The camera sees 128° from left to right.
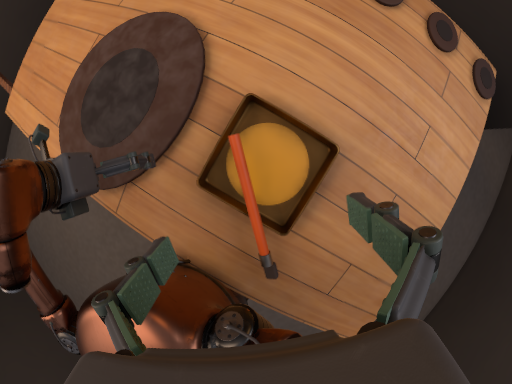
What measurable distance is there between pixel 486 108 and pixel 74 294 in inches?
119.81

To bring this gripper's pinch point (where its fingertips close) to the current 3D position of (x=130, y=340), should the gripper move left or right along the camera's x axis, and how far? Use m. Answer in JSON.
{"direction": "left", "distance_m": 0.050}

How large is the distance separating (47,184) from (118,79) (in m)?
0.437

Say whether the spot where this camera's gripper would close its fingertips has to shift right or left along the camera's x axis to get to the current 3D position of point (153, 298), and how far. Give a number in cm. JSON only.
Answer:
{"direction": "left", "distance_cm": 6.7}

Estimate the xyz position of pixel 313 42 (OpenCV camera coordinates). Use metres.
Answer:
(0.142, -0.369, 0.473)

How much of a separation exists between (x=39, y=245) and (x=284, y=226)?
2.476 metres

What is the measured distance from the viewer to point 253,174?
0.524 metres

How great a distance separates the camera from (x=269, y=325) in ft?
1.307

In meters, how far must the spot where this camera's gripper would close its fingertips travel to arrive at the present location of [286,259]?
0.427

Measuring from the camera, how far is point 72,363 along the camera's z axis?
112.2cm

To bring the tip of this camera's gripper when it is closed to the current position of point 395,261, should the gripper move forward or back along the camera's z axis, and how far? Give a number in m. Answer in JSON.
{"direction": "back", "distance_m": 0.070}

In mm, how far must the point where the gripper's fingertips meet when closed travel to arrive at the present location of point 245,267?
438

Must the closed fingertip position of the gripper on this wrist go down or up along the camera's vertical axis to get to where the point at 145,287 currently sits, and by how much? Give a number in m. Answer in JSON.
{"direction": "down", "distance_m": 0.029}

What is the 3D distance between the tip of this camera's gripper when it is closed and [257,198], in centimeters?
36.5

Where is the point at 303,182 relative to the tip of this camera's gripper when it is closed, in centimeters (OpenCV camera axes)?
(10.8, -5.1, 35.4)

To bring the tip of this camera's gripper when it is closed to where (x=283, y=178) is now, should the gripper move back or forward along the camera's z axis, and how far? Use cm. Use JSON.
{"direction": "forward", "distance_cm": 35.5}

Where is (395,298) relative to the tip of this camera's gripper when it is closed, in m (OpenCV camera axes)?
(0.044, 0.005, -0.108)

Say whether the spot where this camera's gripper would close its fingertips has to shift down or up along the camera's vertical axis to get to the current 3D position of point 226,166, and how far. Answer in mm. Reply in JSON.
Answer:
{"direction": "up", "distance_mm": 89}

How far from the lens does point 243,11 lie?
0.466 metres

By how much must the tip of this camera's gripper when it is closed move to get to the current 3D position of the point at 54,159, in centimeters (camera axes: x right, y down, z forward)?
(-25.2, -7.0, 3.9)
